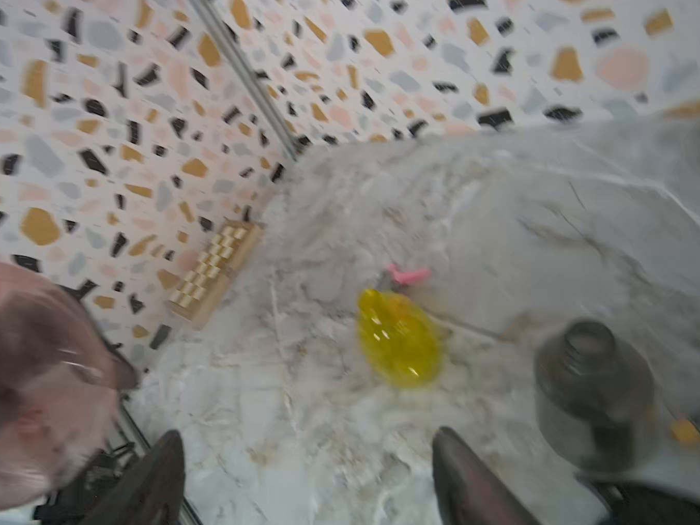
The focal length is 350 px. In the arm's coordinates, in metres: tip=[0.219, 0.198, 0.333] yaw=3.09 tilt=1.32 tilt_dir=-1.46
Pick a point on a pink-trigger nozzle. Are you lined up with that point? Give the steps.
Pink-trigger nozzle: pixel (408, 275)
Where the gripper would land if lowered vertically: below the image
Offset right in the image ≈ -0.018 m
Offset up in the image ≈ 0.306 m
Image right, in the arm's axes = (cos(yaw), sin(yaw)) = (cos(3.09), sin(3.09)) = (-0.999, 0.052)
Image up, in the arm's axes = (-sin(yaw), cos(yaw)) = (-0.052, -0.999)
Move = offset right × image right + offset up × image up = -0.018 × (-0.999, 0.052) + 0.306 × (-0.052, -0.999) = (0.002, -0.307) m
Goal = tip + move = (0.219, 0.198) + (0.002, -0.307) = (0.221, -0.109) m
Distance to move = √(0.002² + (-0.307)²) = 0.307 m
Lined up (within 0.02 m)? 0.307 ≥ 0.02, so no
